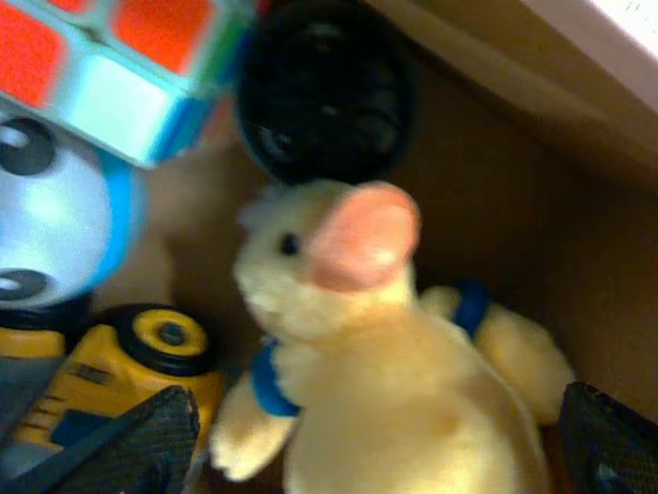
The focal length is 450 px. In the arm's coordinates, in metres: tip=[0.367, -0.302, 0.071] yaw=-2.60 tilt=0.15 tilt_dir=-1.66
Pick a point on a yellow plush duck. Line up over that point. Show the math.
Yellow plush duck: pixel (371, 377)
Spot straight below the gripper: (368, 347)
Gap right in the picture ≈ 0.001 m
Gap up in the picture ≈ -0.006 m
Picture right, in the arm's axes = (cos(yaw), sin(yaw)) = (cos(-2.60), sin(-2.60)) = (-0.857, -0.516)
Picture up, in the arm's axes = (-sin(yaw), cos(yaw)) = (0.516, -0.857)
Move = gap right · picture right + gap up · picture up = 0.001 · (-0.857, -0.516) + (-0.006) · (0.516, -0.857) = (-0.004, 0.005) m
New position = tip + move = (0.367, -0.302) + (-0.004, 0.005) = (0.363, -0.297) m
Distance to move = √((-0.004)² + 0.005²) = 0.006 m
Lined up before the move (within 0.02 m)? 0.006 < 0.02, so yes
